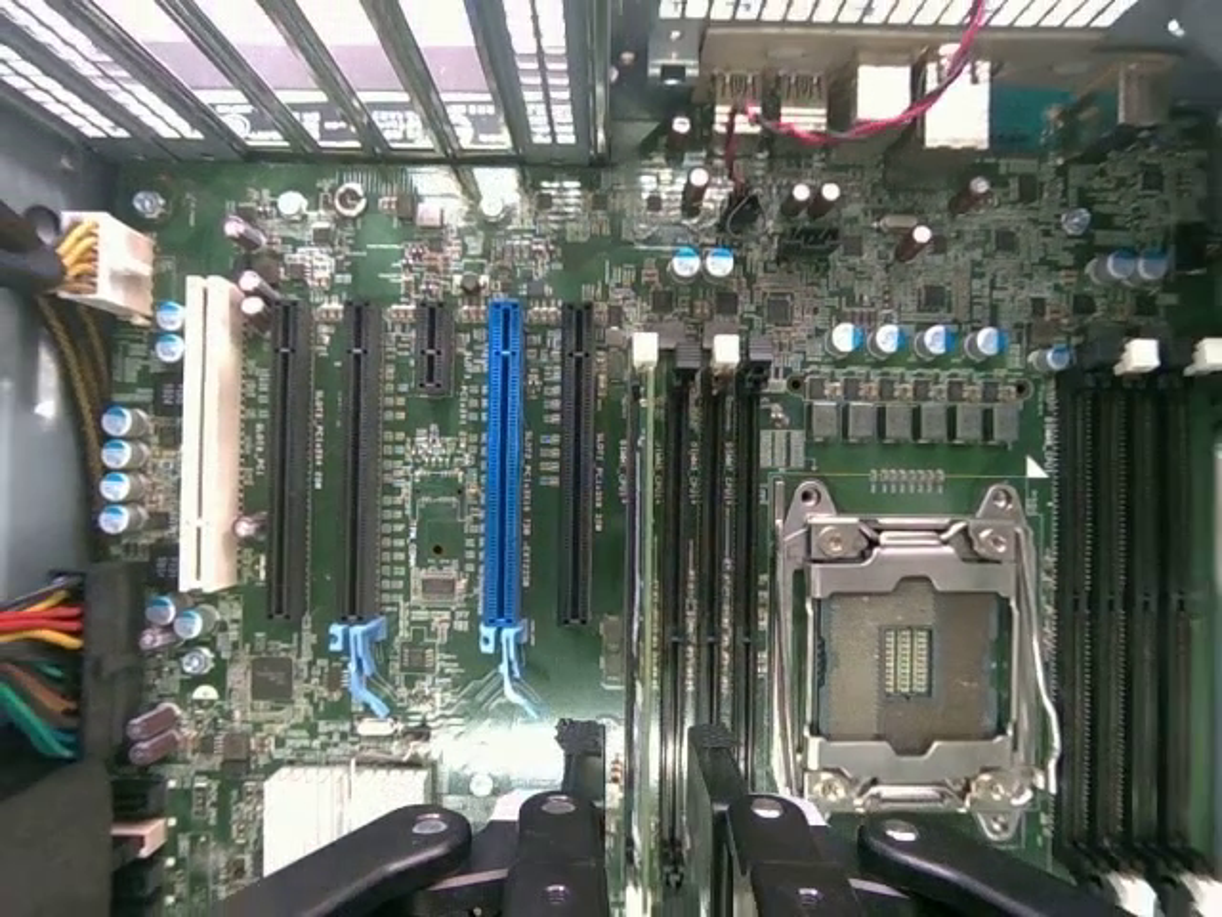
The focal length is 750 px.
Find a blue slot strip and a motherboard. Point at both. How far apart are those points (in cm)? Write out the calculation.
Blue slot strip: at (503, 482), depth ≈ 21.3 cm
Motherboard: at (646, 558), depth ≈ 21.5 cm
Difference across the image ≈ 4.6 cm
Depth difference = 21.5 - 21.3 = 0.2 cm
Straight-line distance = √(difference across the image² + depth difference²) = √(4.6² + 0.2²) = 4.6 cm
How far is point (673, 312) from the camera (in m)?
0.221
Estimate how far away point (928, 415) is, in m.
0.214
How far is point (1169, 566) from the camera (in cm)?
21.7
